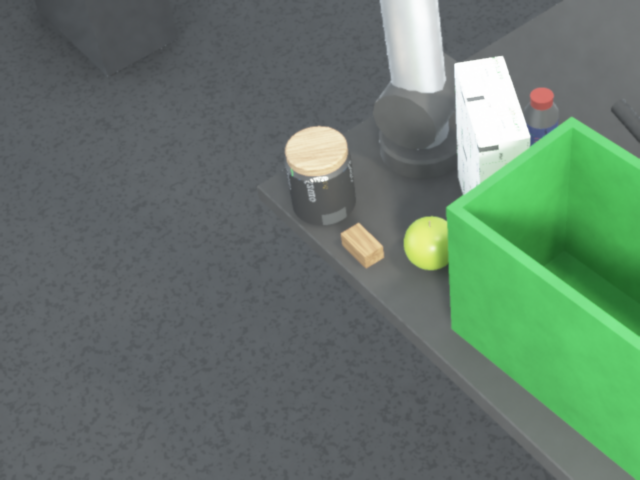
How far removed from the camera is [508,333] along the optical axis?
1.374m

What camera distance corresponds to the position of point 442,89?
62.73 inches

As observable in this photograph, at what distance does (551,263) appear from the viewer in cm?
153.6

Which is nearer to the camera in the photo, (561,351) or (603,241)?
(561,351)

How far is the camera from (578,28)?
6.028 ft

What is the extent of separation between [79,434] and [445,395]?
0.679 meters

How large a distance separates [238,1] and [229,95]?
1.164 feet

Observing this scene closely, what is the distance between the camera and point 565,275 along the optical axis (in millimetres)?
1521

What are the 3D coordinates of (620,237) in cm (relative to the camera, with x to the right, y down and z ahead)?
(35.6, -0.3, 143.3)

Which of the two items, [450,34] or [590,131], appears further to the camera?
[450,34]

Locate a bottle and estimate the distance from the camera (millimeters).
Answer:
[540, 114], 1611 millimeters

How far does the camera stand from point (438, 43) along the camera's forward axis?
1.542 metres

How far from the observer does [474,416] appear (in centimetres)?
216.9

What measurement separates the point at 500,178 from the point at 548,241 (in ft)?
0.634

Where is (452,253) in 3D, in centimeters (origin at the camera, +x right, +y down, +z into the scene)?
(15.1, 1.5, 137.4)

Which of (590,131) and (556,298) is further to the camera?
(590,131)

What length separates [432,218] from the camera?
1533 millimetres

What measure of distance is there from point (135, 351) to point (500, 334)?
44.04 inches
